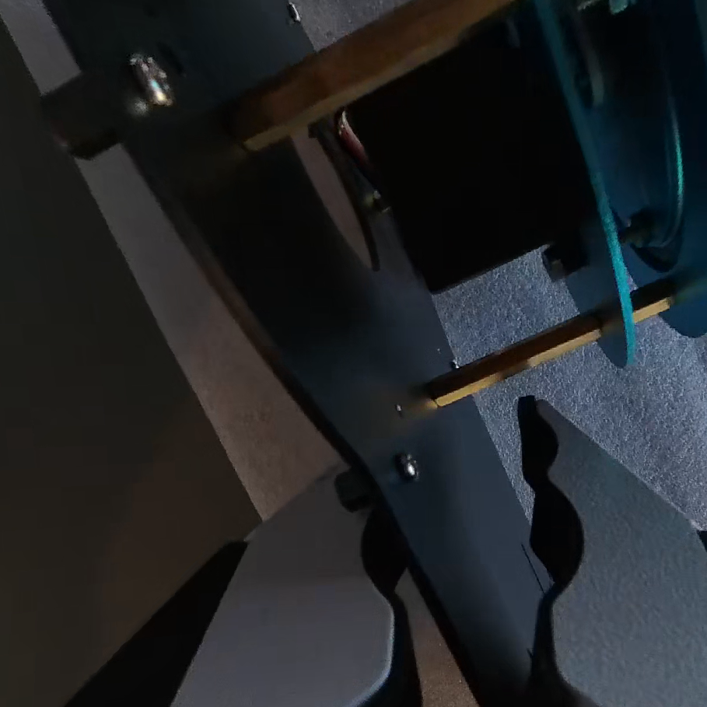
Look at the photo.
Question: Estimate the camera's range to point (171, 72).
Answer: ~8.6 cm

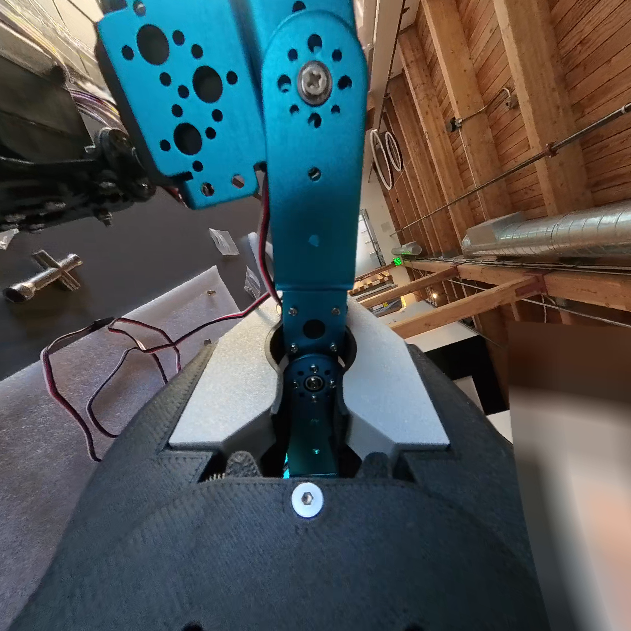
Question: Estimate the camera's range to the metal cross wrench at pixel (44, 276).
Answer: ~14.9 cm

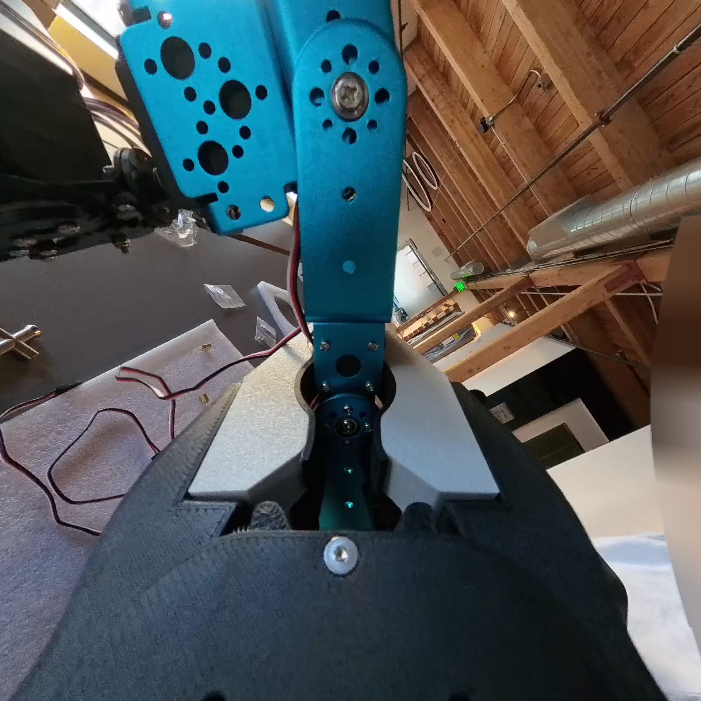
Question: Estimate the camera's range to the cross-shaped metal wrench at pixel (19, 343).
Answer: ~17.8 cm

